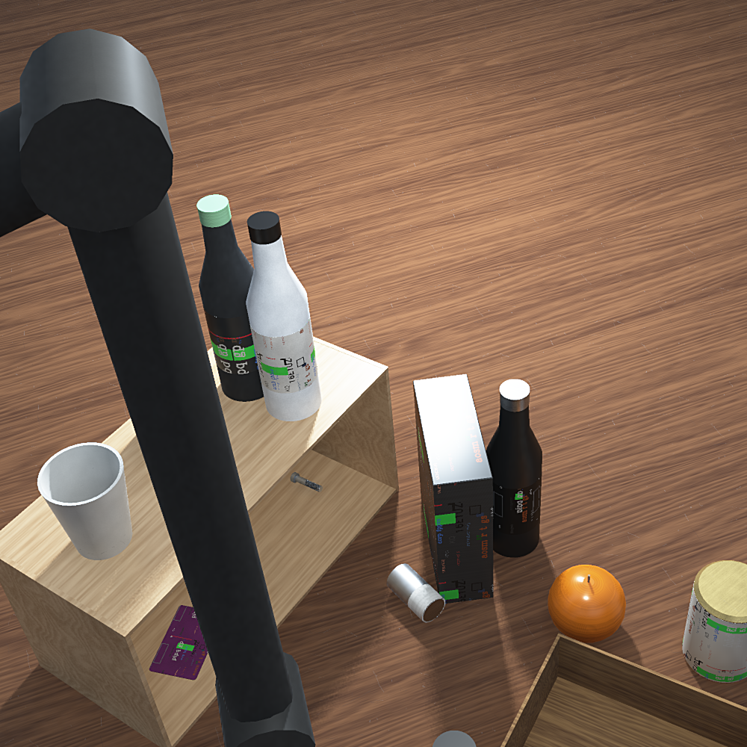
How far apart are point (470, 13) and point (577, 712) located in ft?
5.32

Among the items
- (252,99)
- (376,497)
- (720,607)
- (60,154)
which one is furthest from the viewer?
(252,99)

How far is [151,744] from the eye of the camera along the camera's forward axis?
1.12m

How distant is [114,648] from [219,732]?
175mm

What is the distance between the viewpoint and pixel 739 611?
1.05 meters

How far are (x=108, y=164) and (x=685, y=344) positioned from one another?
3.637 ft

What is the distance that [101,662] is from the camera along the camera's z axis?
1.06 m

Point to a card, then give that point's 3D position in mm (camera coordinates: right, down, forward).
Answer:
[181, 647], at (-205, 293, 1192)

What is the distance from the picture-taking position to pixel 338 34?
228.2cm

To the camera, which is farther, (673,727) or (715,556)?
(715,556)

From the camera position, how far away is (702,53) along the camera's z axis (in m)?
2.10

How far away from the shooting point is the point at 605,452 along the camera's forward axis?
1.36 metres

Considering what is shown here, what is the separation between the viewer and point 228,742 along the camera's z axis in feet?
2.95

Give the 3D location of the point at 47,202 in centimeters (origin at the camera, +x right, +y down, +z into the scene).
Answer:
(-15.8, -8.3, 54.2)

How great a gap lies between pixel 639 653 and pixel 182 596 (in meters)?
0.50

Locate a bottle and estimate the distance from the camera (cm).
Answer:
[281,326], 107.6 cm

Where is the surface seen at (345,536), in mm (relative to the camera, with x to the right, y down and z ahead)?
(-32, 189, 1290)

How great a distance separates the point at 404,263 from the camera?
1683mm

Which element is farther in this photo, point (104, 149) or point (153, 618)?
point (153, 618)
